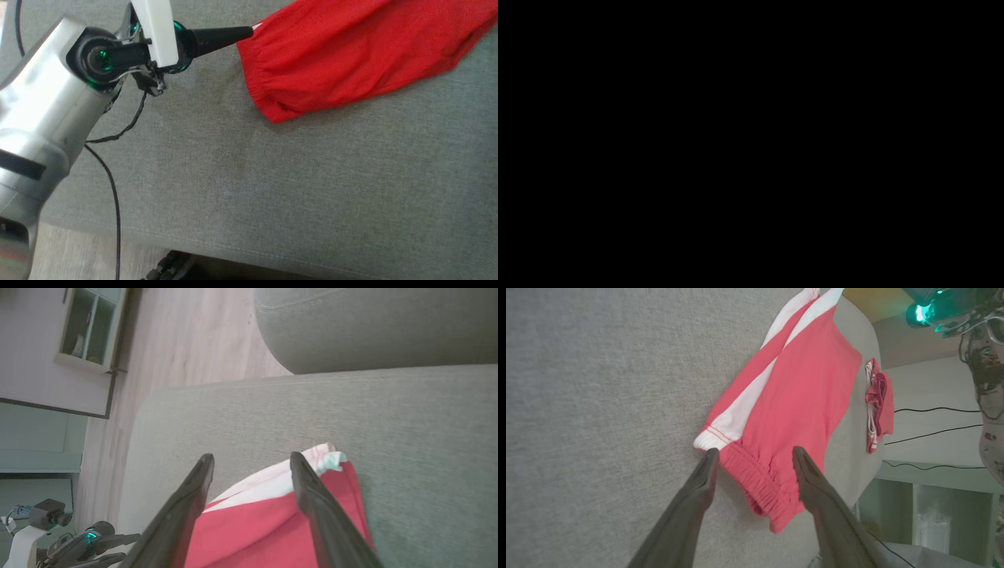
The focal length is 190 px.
Please report the distance between the lens and the gathered elastic waistband located at 759,481.
(1) 102 millimetres
(2) 151 millimetres
(2) 151 millimetres
Please report the distance between the lens and the wide grey woven-fabric sofa cushion located at 584,405.
(1) 65 millimetres
(2) 44 millimetres
(3) 95 millimetres
(4) 140 millimetres
(3) 95 millimetres
Please report the distance between the lens and point 712,339.
(1) 145 millimetres
(2) 302 millimetres
(1) 145 millimetres
Please report the distance between the lens and point 782,338.
(1) 366 millimetres
(2) 698 millimetres
(3) 192 millimetres
(4) 101 millimetres
(3) 192 millimetres
Please report the distance between the lens and point 743,330.
(1) 267 millimetres
(2) 104 millimetres
(3) 166 millimetres
(4) 427 millimetres
(3) 166 millimetres
